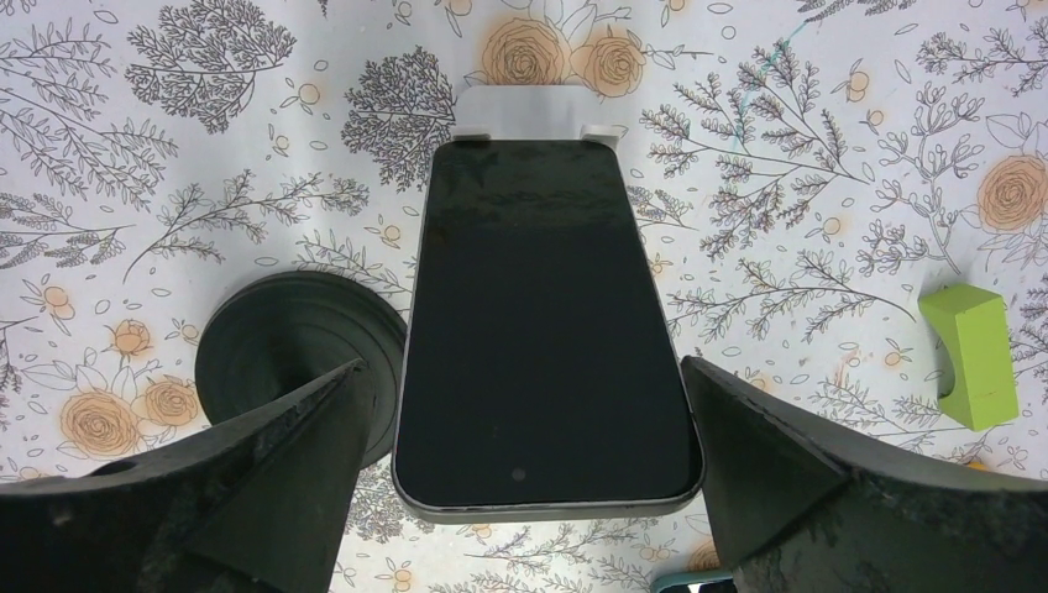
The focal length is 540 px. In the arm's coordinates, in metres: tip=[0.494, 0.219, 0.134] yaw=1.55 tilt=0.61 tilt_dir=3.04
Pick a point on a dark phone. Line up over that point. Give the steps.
Dark phone: pixel (544, 321)
Going straight down, the gripper lands at: (526, 368)
Offset right in the image ≈ 0.005 m
Offset up in the image ≈ 0.014 m
Image right, in the arm's axes = (cos(yaw), sin(yaw)) = (cos(1.55), sin(1.55)) = (0.021, 1.000)
Image up, in the arm's axes = (-sin(yaw), cos(yaw)) = (-1.000, 0.021)
Move = offset right · image right + offset up · image up = 0.005 · (0.021, 1.000) + 0.014 · (-1.000, 0.021) = (-0.014, 0.005) m
Goal = tip + move = (0.494, 0.219) + (-0.014, 0.005) = (0.480, 0.224) m
Length of the move = √((-0.014)² + 0.005²) = 0.015 m
Lined up before moving (within 0.02 m)? 0.015 < 0.02, so yes
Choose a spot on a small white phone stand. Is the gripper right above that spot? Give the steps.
Small white phone stand: pixel (520, 109)
Going straight down, the gripper lands at: (526, 368)
Offset right in the image ≈ 0.004 m
Offset up in the image ≈ 0.077 m
Image right, in the arm's axes = (cos(yaw), sin(yaw)) = (cos(1.55), sin(1.55)) = (0.021, 1.000)
Image up, in the arm's axes = (-sin(yaw), cos(yaw)) = (-1.000, 0.021)
Move = offset right · image right + offset up · image up = 0.004 · (0.021, 1.000) + 0.077 · (-1.000, 0.021) = (-0.077, 0.006) m
Goal = tip + move = (0.494, 0.219) + (-0.077, 0.006) = (0.417, 0.225) m
Length of the move = √((-0.077)² + 0.006²) = 0.077 m
Lined up (within 0.02 m)? 0.077 ≥ 0.02, so no
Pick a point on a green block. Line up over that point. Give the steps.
Green block: pixel (969, 352)
Going straight down, the gripper lands at: (526, 368)
Offset right in the image ≈ 0.233 m
Offset up in the image ≈ -0.042 m (measured in the arm's xy plane; from this camera angle, the point appears above the landing spot)
Image right, in the arm's axes = (cos(yaw), sin(yaw)) = (cos(1.55), sin(1.55)) = (0.021, 1.000)
Image up, in the arm's axes = (-sin(yaw), cos(yaw)) = (-1.000, 0.021)
Move = offset right · image right + offset up · image up = 0.233 · (0.021, 1.000) + (-0.042) · (-1.000, 0.021) = (0.047, 0.232) m
Goal = tip + move = (0.494, 0.219) + (0.047, 0.232) = (0.541, 0.451) m
Length of the move = √(0.047² + 0.232²) = 0.237 m
Lined up before moving (within 0.02 m)? 0.237 ≥ 0.02, so no
